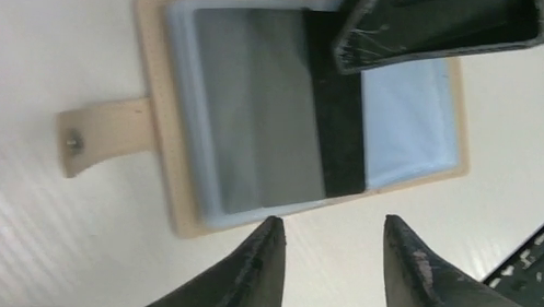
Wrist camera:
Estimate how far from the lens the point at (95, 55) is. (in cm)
19.7
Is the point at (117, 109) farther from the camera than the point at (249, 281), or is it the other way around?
point at (117, 109)
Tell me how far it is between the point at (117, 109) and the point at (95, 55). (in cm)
2.2
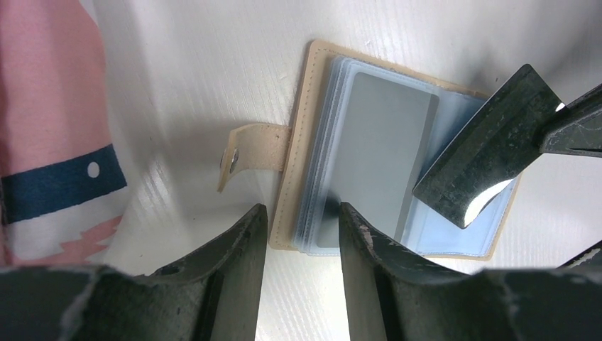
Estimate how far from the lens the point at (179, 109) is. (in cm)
12.9
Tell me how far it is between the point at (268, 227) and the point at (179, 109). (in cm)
7.0
